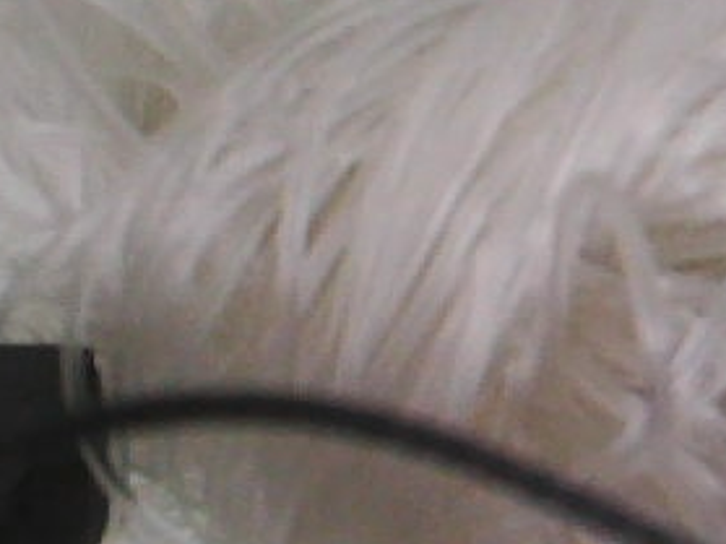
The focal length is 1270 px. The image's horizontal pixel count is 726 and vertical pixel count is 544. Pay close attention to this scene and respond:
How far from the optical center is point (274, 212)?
0.339 feet

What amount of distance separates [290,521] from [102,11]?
0.063 meters

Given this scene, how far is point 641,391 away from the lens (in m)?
0.094

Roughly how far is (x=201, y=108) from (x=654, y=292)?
0.042m

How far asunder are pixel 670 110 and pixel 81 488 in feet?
0.174

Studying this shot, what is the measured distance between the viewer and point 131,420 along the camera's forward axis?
10.1 cm

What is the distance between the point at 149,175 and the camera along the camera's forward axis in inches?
4.35

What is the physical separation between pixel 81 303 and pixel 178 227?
12 mm

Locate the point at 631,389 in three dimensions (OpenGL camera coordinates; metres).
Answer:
(0.020, -0.009, -0.094)

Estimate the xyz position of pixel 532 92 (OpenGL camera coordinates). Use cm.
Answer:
(1.3, 1.4, -9.9)

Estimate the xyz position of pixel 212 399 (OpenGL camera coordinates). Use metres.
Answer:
(-0.011, -0.010, -0.101)

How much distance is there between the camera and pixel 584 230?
95mm

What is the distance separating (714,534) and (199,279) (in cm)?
4.5

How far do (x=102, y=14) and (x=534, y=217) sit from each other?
6.4cm

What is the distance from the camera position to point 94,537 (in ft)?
0.348

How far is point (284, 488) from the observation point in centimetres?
10.3

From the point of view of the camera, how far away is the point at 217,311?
104 millimetres

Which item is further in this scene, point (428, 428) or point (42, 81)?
point (42, 81)

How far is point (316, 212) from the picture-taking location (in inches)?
3.99

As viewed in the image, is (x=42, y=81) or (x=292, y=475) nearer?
(x=292, y=475)
